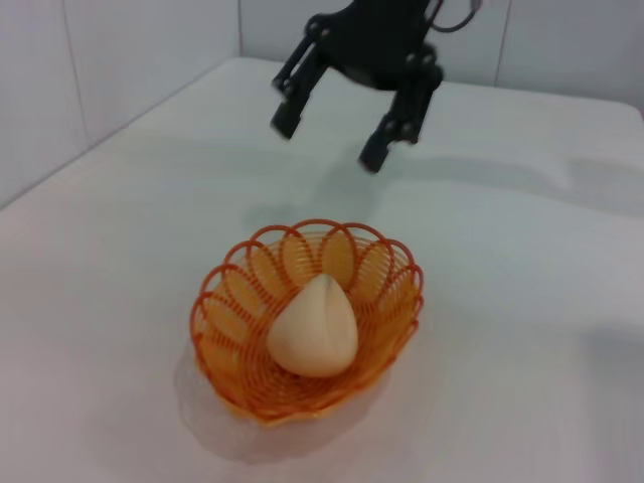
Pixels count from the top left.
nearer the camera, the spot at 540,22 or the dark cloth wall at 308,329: No dark cloth wall visible
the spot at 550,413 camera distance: 13.9 inches
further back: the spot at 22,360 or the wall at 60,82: The wall at 60,82
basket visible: Yes
